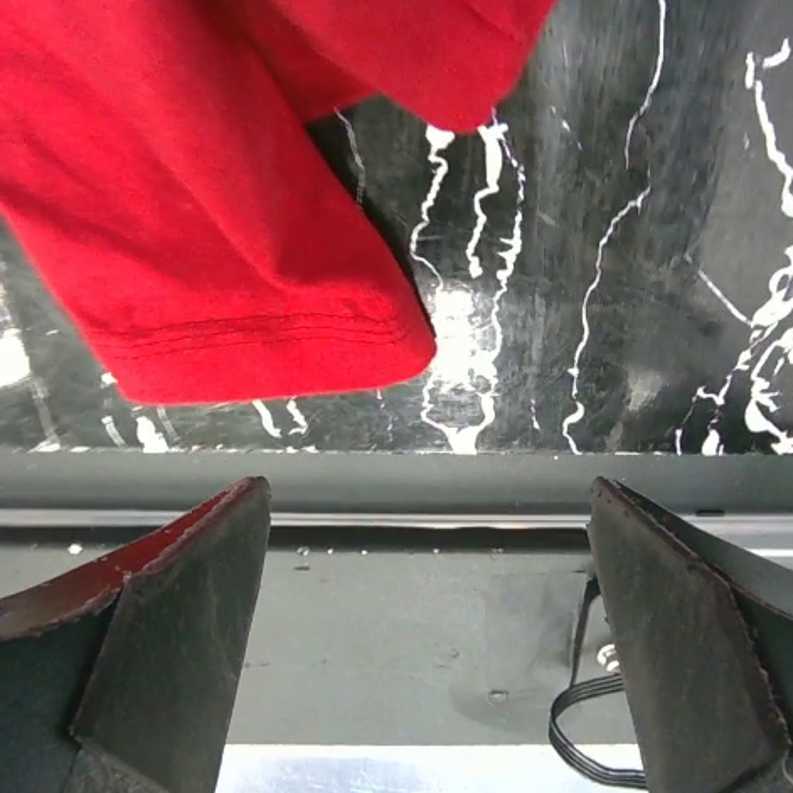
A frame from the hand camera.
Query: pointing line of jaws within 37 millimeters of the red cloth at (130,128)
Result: no
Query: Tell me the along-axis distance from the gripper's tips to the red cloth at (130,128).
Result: about 8 centimeters
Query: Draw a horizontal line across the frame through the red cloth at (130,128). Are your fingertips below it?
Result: yes
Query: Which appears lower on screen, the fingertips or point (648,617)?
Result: point (648,617)
